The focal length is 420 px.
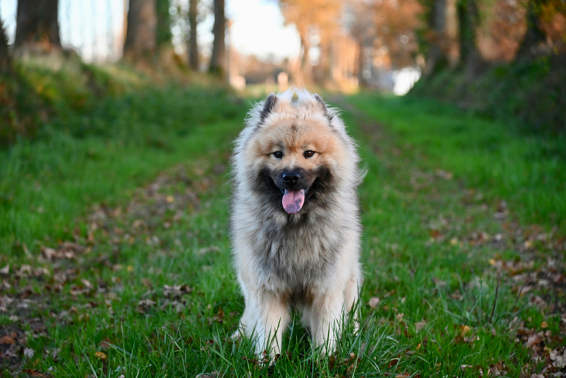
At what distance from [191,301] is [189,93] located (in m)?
12.6

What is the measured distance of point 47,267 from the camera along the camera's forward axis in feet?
14.9

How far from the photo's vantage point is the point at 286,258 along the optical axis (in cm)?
283

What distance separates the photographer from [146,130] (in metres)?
10.1

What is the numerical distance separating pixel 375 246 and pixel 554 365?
2.28 m

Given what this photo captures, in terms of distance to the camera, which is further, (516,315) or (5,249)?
(5,249)

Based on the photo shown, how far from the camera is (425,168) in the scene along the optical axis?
8.98 m

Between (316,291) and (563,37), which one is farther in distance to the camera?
(563,37)

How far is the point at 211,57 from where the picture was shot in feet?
73.3

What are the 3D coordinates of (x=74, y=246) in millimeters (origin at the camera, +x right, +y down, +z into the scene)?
(-2552, 700, 5164)

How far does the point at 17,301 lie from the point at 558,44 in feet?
32.5

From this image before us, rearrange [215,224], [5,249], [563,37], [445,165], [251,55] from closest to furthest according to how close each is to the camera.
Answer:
[5,249] → [215,224] → [563,37] → [445,165] → [251,55]

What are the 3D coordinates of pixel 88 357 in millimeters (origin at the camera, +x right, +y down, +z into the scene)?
(-1397, 1207, 3021)

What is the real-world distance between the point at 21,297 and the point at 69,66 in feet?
24.0

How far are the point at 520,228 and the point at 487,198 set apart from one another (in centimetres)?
120

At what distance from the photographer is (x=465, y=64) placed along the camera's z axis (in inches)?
681

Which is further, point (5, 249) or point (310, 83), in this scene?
point (310, 83)

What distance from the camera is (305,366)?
8.39ft

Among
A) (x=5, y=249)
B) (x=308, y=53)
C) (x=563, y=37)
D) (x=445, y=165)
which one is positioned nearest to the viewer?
(x=5, y=249)

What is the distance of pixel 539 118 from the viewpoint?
893cm

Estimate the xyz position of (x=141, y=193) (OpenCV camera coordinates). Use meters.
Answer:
(-2.43, 0.08, 7.23)

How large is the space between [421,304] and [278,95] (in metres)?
2.13

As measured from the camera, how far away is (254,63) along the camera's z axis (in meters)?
69.2
